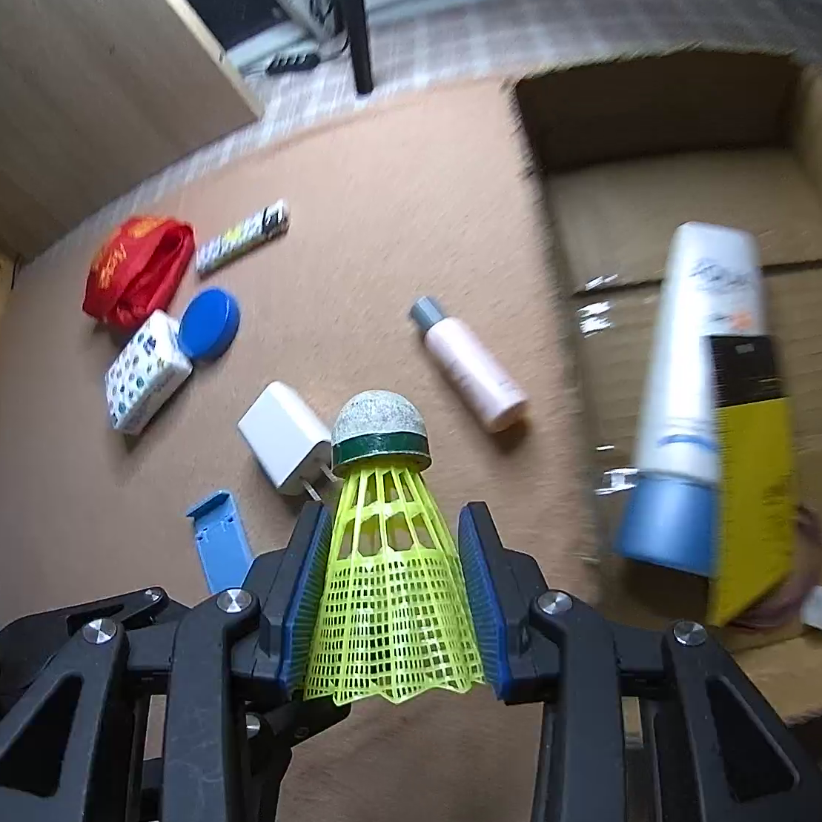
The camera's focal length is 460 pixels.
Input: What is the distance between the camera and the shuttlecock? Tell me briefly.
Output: Measured from the camera, the shuttlecock is 7.9 centimeters away.
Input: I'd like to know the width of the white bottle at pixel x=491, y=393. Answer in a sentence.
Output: Side to side, the width of the white bottle at pixel x=491, y=393 is about 1.8 centimeters.
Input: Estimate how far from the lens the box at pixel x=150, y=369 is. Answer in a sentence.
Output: Relative to the camera, the box at pixel x=150, y=369 sits at a depth of 25.2 centimeters.
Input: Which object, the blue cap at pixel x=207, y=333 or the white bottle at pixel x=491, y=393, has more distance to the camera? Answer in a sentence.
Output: Measured from the camera, the farther of the blue cap at pixel x=207, y=333 and the white bottle at pixel x=491, y=393 is the blue cap.
